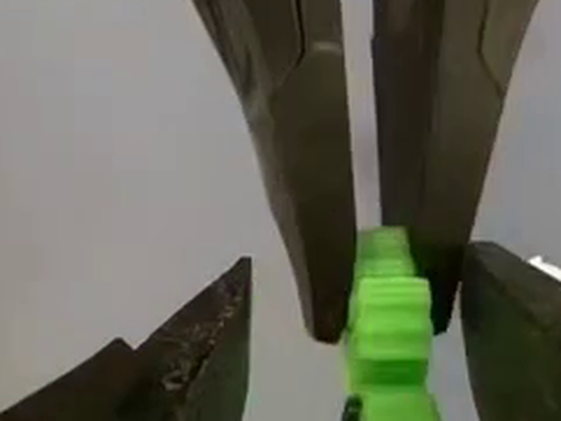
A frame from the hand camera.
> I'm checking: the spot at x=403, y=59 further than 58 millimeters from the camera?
yes
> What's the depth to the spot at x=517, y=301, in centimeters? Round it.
8 centimeters
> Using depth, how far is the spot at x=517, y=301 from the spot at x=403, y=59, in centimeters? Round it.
5 centimeters
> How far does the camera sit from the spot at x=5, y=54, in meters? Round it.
0.36 meters
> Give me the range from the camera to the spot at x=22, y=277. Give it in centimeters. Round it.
30 centimeters
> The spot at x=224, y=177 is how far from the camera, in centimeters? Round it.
31 centimeters
